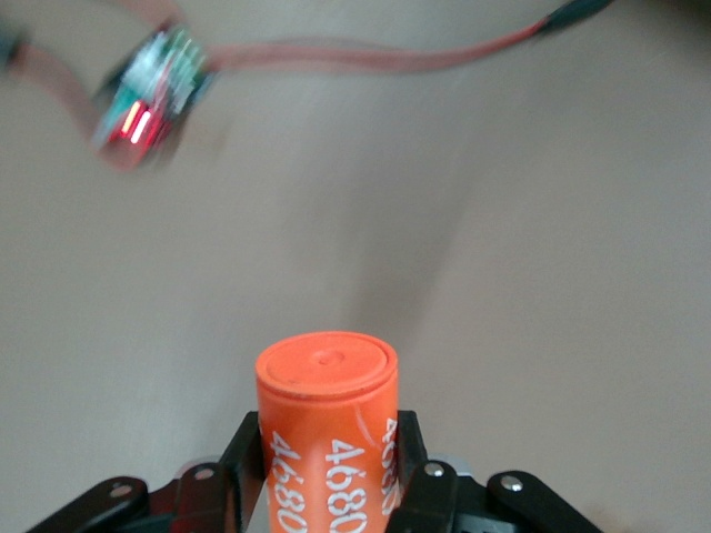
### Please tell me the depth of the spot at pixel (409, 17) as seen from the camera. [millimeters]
239 millimeters

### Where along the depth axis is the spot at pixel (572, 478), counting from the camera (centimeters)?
29.7 centimeters

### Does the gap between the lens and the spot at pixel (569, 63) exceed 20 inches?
nope

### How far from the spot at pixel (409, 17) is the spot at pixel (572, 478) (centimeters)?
31.6 centimeters

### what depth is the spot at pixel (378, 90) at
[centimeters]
24.3 centimeters

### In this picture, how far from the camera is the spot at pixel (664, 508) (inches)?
12.2 inches

